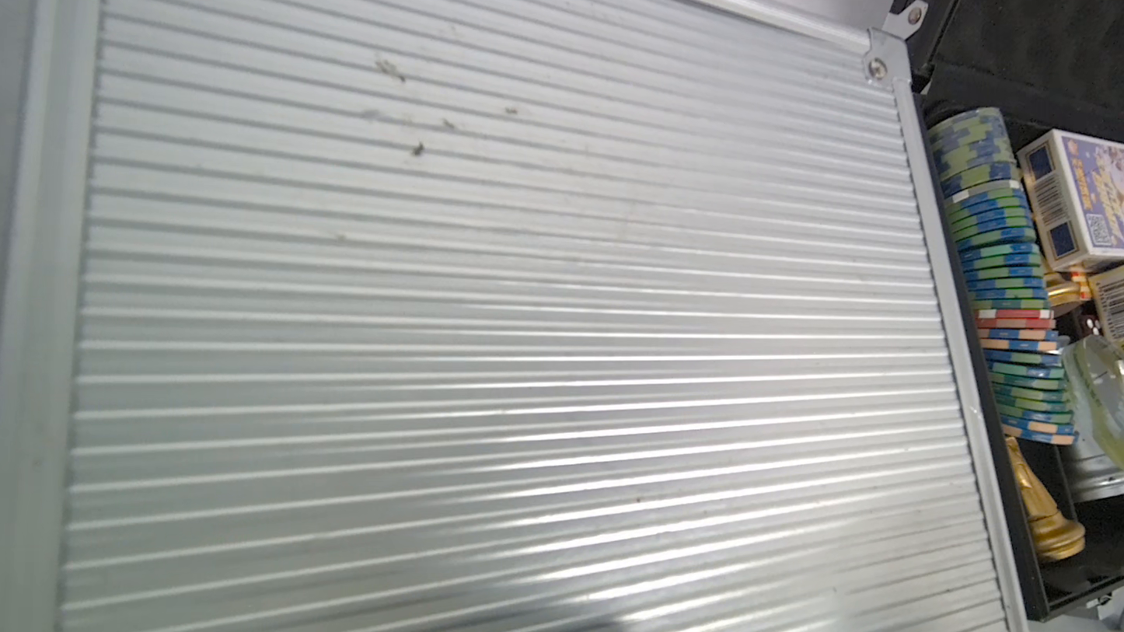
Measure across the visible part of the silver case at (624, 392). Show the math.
Actual size ≈ 20.4 cm
Opposite edges: (74, 392), (959, 392)
Size in the image = 959 - 74 = 885 px
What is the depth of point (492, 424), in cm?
10.0
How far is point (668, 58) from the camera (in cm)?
13.9
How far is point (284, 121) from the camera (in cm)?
9.7
